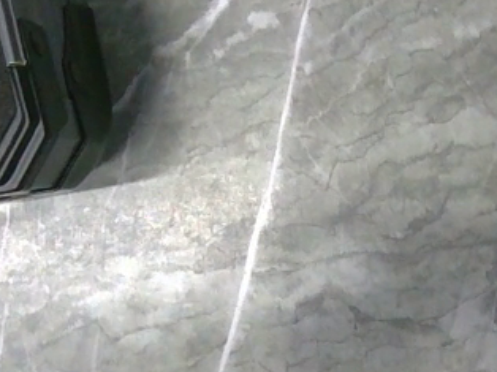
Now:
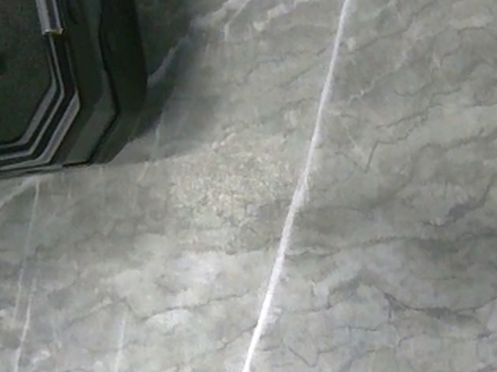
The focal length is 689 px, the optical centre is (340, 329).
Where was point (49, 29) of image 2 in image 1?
[13, 61]
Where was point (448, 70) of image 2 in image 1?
[402, 90]
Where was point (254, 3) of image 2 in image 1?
[213, 32]
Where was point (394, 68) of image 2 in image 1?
[350, 90]
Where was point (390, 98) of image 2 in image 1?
[347, 119]
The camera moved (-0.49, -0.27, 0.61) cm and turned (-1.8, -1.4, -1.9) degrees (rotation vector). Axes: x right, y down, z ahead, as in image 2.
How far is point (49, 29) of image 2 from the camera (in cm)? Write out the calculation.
In image 1: (13, 61)
Lens distortion: small
Corrected for the turn = (13, 61) rotated by (1.8, 1.4, 1.9) degrees = (39, 28)
Parallax in x = 39 − 49 = -10 px
Pixels from centre = 39 − 340 = -301 px
Depth = (focal length × move right − pixels from centre × move ahead) / parallax = (689 × (-0.49) − (-301) × 0.61) / (-10) = (-337.61 − (-183.61)) / (-10) = -154 / (-10) = 15.4 cm
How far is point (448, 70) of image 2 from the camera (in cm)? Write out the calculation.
In image 1: (402, 90)
Lens distortion: small
Corrected for the turn = (402, 90) rotated by (1.8, 1.4, 1.9) degrees = (428, 67)
Parallax in x = 428 − 448 = -20 px
Pixels from centre = 428 − 340 = 88 px
Depth = (focal length × move right − pixels from centre × move ahead) / parallax = (689 × (-0.49) − 88 × 0.61) / (-20) = (-337.61 − 53.68) / (-20) = -391.29 / (-20) = 19.6 cm
